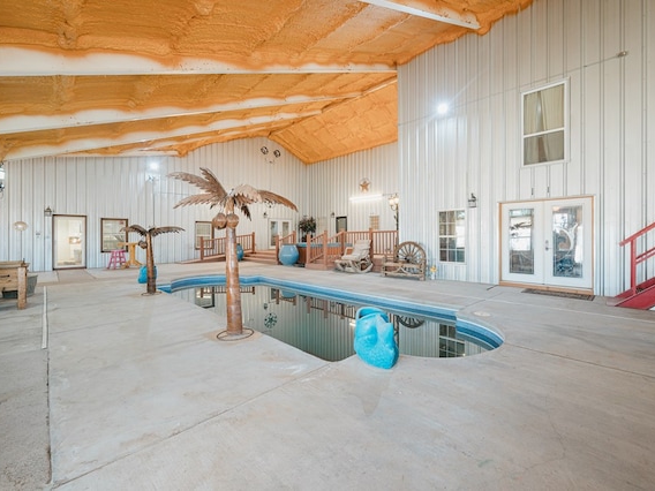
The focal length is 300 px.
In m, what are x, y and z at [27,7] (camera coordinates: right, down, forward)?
(-2.89, -2.30, 3.05)

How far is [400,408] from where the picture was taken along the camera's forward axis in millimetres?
1997

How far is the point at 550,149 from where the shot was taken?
619 cm

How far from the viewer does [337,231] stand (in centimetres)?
1671

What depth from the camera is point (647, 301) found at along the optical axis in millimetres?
4308

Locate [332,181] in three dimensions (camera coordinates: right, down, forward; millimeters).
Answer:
(326, -3550, 16890)

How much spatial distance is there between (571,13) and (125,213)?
15.3 meters

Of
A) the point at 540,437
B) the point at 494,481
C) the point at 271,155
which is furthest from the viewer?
the point at 271,155

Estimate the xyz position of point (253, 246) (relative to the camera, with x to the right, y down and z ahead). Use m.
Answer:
(-3.60, 0.03, 15.04)

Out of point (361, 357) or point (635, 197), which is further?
point (635, 197)

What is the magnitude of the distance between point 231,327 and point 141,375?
3.72 ft

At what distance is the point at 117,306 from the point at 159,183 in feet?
32.7

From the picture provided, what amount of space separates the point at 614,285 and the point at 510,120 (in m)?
3.95

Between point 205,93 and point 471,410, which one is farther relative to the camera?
point 205,93

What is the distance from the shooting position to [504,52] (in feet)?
22.3

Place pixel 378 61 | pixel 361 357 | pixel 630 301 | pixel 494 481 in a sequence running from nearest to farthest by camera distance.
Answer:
1. pixel 494 481
2. pixel 361 357
3. pixel 630 301
4. pixel 378 61

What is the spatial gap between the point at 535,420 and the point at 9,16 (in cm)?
580

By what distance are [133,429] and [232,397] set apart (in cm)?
60

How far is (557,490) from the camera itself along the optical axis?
1319 millimetres

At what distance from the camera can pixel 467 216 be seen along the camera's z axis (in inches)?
291

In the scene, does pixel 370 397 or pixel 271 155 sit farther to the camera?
pixel 271 155

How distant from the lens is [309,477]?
144cm

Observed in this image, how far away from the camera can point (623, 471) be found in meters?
1.41
